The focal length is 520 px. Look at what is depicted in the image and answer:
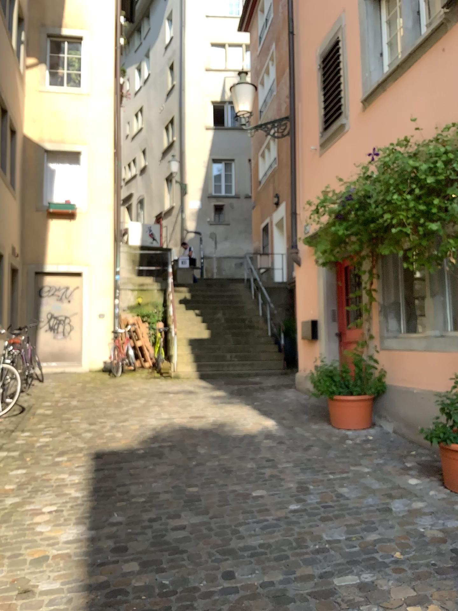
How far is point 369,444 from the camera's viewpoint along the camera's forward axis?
4.74m

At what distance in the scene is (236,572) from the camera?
8.59ft

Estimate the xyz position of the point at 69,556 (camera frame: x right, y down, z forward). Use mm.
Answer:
(-877, 1376, 2820)

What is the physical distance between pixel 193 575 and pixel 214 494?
107cm

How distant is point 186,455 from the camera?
4.59 metres

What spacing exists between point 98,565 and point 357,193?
3720mm

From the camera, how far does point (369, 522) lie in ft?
10.3

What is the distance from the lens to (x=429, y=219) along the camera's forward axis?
412cm

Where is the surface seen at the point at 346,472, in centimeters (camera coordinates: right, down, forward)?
(90, 131, 402)

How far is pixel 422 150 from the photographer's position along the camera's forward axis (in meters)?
4.18

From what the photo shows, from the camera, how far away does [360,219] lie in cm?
488

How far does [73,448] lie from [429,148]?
13.3 feet

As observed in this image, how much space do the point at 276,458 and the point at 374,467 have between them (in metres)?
0.82

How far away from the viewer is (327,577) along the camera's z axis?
255 centimetres

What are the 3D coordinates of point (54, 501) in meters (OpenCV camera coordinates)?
(-1.21, 1.36, 3.57)

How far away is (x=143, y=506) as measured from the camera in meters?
3.47
